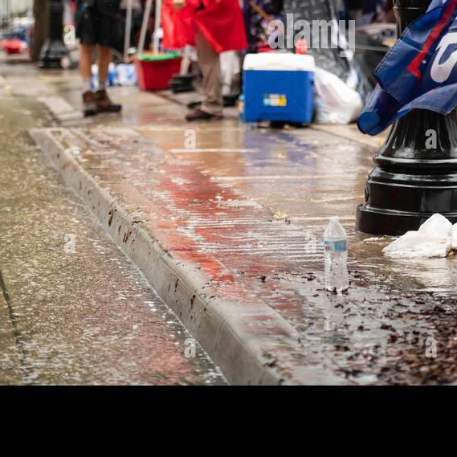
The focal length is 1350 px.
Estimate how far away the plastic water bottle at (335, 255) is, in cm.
519.5
